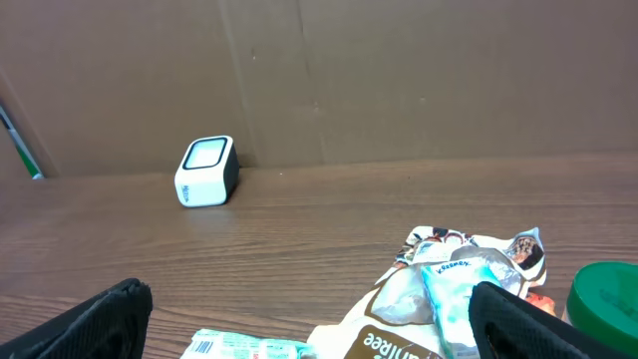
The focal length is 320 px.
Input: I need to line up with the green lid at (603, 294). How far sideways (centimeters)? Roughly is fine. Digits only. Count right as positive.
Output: +18
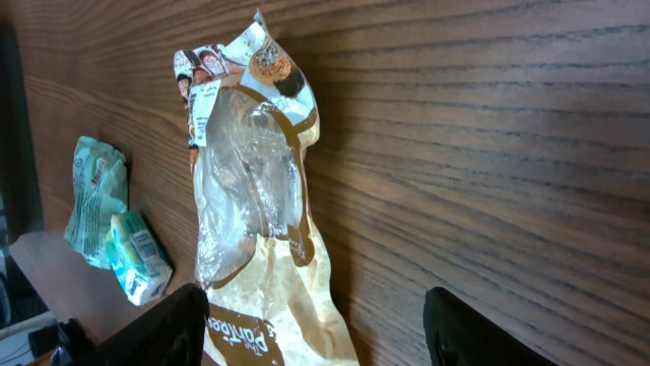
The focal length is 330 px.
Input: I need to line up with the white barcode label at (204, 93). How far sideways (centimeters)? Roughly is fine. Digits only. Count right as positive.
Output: -7
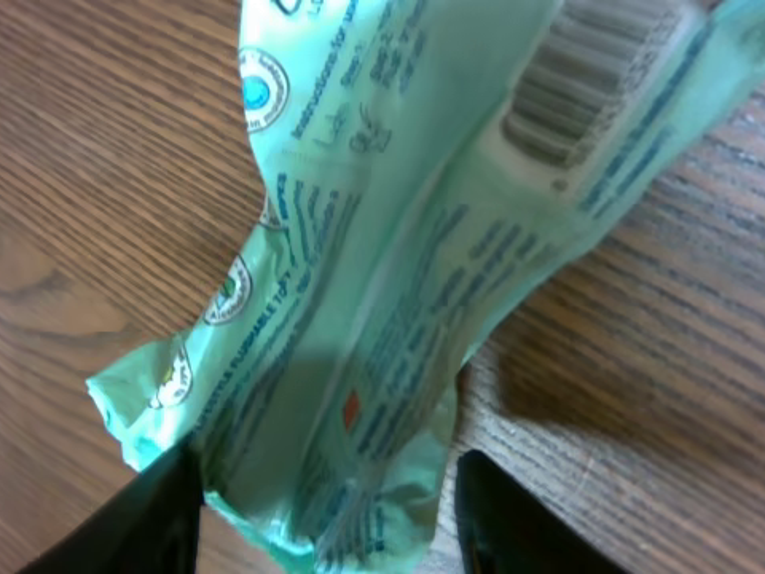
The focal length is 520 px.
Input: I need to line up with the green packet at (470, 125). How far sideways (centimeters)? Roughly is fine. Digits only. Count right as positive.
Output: +2
